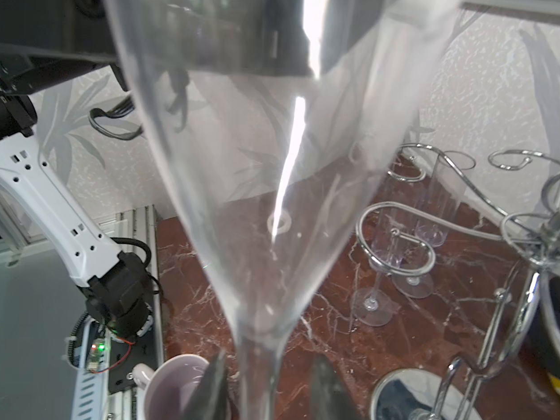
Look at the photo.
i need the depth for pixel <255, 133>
3.3 inches
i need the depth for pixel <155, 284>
22.8 inches
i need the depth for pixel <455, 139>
29.8 inches
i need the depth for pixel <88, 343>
19.5 inches
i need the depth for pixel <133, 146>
26.2 inches
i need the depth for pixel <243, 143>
3.3 inches
